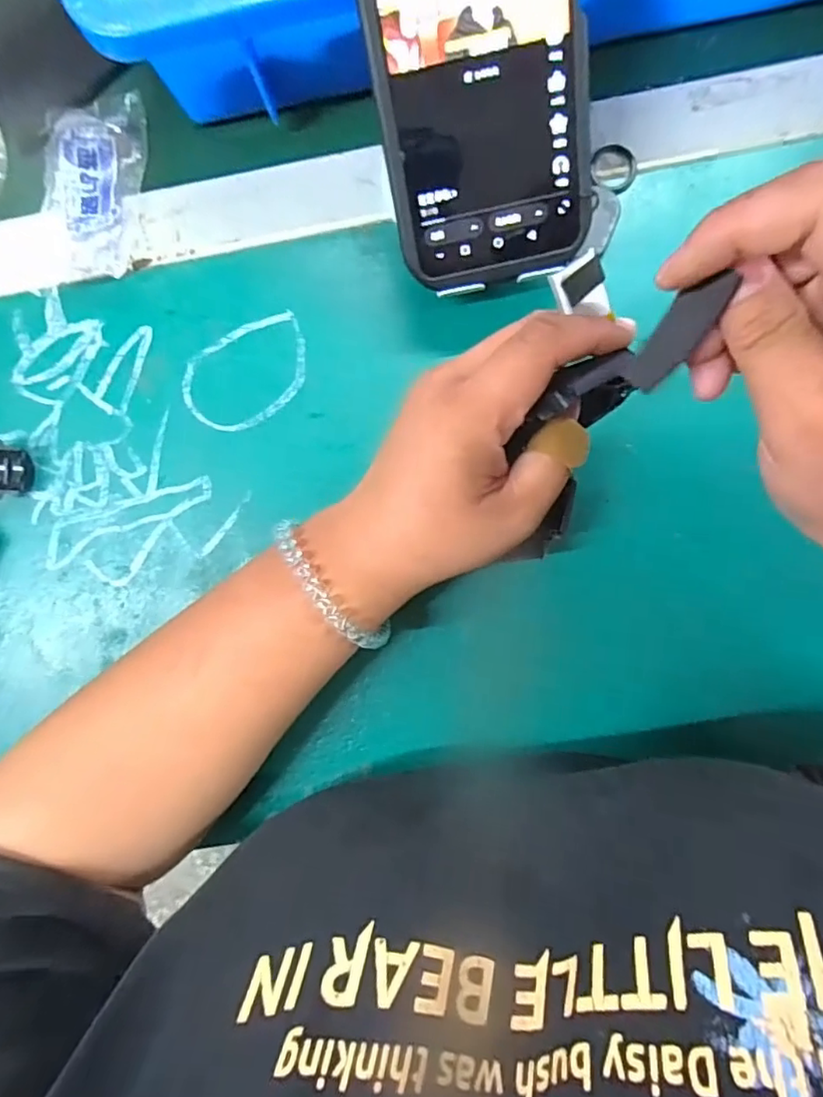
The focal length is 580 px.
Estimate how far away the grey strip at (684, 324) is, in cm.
17.5
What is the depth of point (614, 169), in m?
0.285
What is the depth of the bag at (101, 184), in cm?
29.9
